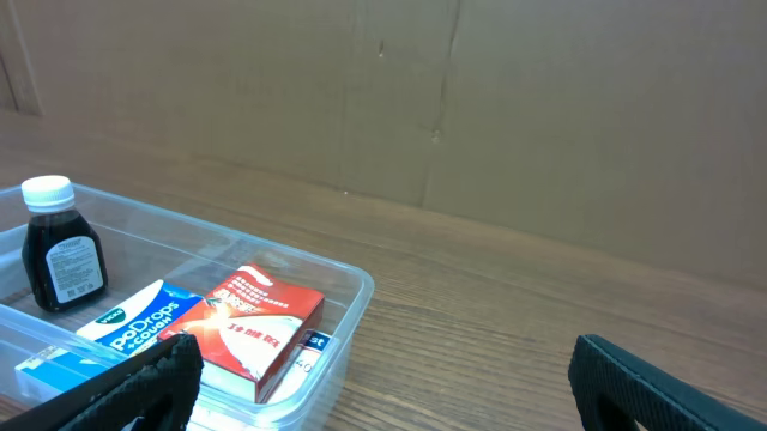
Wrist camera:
right of the claw: the blue box at pixel (132,323)? Return a boolean.
False

Which is closer to the manipulator's fingertips, the dark bottle at pixel (60,254) or the red box at pixel (259,317)?
The red box

Is the container at pixel (348,285) to your left, gripper-wise? Return a boolean.
True

How deep is the container at pixel (348,285) relative to the fingertips, in the gripper's pointing direction? (Unit: cm)
About 16.6 centimetres

From this vantage point, how far off is the blue box at pixel (132,323)? (Unit: cm)
About 29.0 centimetres

